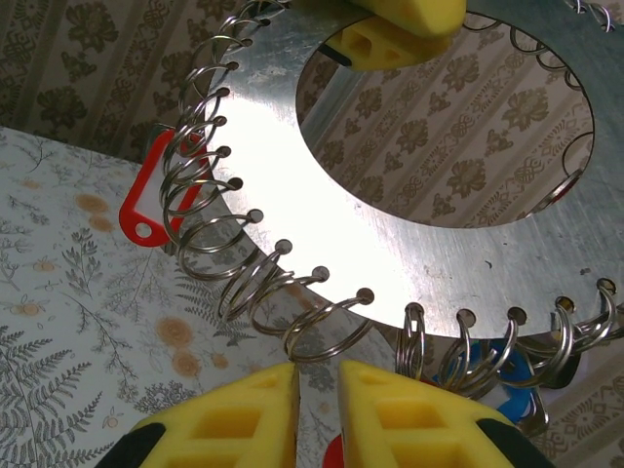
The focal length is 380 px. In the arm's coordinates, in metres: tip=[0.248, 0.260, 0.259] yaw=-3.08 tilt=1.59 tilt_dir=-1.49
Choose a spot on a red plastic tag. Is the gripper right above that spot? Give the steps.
Red plastic tag: at (147, 200)
Where the gripper would land: (319, 378)
Offset right in the image ≈ -0.066 m
Offset up in the image ≈ 0.064 m
Image right, in the arm's axes = (cos(yaw), sin(yaw)) = (cos(-3.08), sin(-3.08)) = (-0.998, -0.062)
Image up, in the arm's axes = (-sin(yaw), cos(yaw)) = (0.062, -0.998)
Move = offset right × image right + offset up × image up = -0.066 × (-0.998, -0.062) + 0.064 × (0.062, -0.998) = (0.070, -0.060) m
Target = tip + move = (0.248, 0.260) + (0.070, -0.060) = (0.318, 0.200) m
Distance to move = √(0.070² + (-0.060)²) = 0.092 m
Lined up (within 0.02 m)? 0.092 ≥ 0.02, so no
